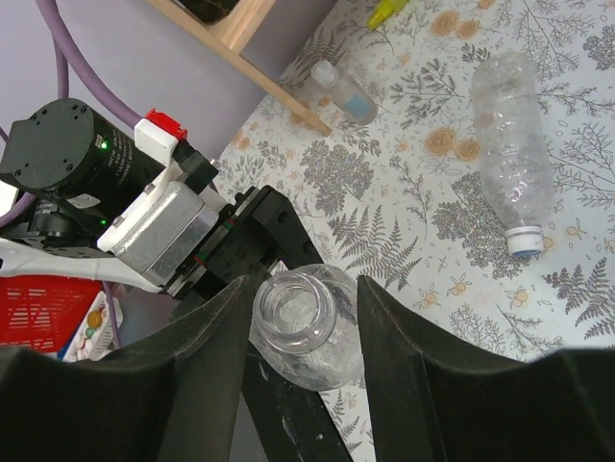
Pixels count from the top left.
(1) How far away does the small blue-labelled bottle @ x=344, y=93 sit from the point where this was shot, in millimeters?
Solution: 509 mm
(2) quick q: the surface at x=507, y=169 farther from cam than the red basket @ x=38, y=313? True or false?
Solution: false
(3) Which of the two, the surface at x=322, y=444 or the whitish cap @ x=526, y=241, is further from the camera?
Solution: the surface at x=322, y=444
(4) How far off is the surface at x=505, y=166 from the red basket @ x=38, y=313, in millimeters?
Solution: 1041 mm
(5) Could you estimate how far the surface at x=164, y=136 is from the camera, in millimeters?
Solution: 164 mm
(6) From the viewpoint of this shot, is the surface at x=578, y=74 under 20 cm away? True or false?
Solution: false
